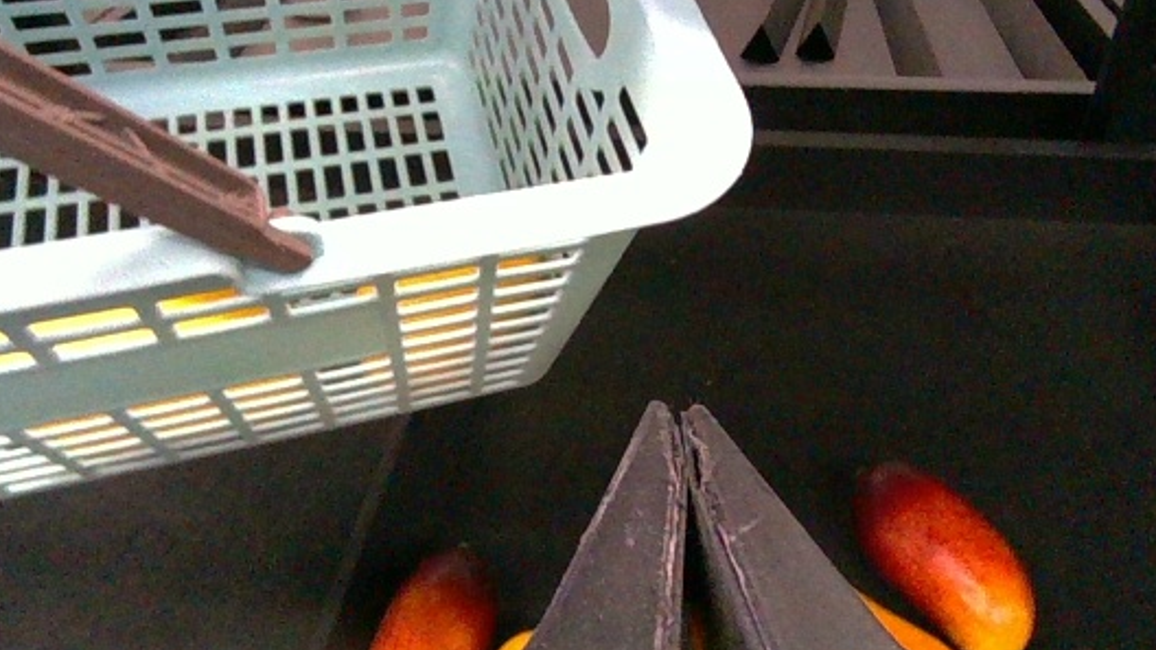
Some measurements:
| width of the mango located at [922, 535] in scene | 60 millimeters. |
